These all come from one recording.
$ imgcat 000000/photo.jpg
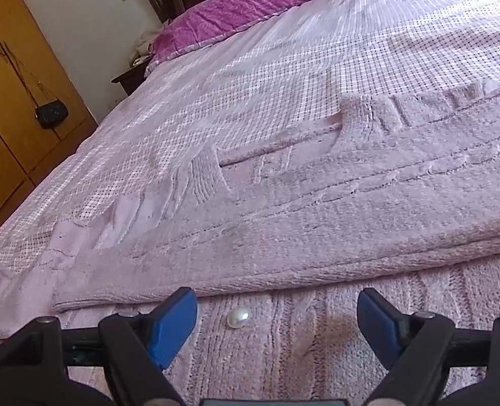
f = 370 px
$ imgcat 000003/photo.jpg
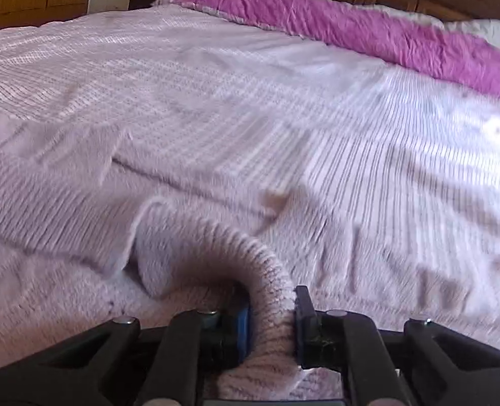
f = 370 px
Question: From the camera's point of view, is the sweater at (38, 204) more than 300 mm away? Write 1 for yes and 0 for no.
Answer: 0

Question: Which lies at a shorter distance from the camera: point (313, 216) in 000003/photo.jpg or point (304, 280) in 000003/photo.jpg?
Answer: point (304, 280) in 000003/photo.jpg

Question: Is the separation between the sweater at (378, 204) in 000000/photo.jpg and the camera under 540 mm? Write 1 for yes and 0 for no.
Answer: 1

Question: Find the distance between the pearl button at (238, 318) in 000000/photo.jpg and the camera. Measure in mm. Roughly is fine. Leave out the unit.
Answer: 203

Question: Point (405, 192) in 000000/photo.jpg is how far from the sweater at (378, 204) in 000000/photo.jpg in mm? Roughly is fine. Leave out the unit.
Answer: 19

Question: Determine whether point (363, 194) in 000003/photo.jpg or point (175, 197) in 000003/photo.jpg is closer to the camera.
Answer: point (175, 197) in 000003/photo.jpg

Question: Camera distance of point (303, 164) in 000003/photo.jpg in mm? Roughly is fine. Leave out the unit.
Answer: 341

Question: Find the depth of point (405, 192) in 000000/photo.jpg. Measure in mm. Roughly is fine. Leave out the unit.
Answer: 225

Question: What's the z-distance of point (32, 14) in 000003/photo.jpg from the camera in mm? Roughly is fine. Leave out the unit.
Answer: 1869

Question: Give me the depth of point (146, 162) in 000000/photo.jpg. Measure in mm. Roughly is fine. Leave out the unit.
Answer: 532

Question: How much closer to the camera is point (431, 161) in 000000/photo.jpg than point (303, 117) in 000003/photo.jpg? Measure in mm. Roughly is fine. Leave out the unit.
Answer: 214

